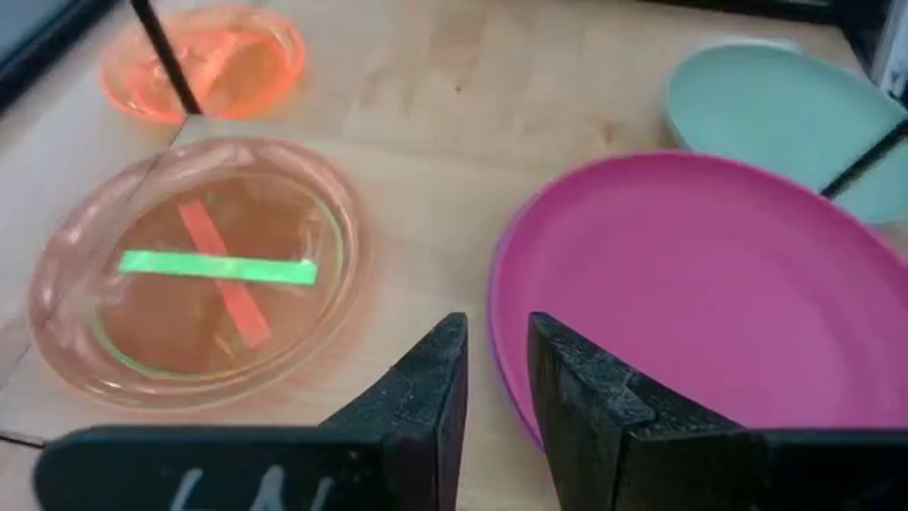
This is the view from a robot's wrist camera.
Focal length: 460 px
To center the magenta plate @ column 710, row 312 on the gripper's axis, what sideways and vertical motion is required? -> 0.114 meters to the right; 0.046 meters down
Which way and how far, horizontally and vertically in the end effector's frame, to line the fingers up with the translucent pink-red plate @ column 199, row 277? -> 0.140 meters to the left; 0.031 meters down
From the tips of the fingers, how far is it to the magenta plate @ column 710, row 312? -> 0.162 meters
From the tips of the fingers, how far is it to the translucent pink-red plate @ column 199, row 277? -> 0.185 meters
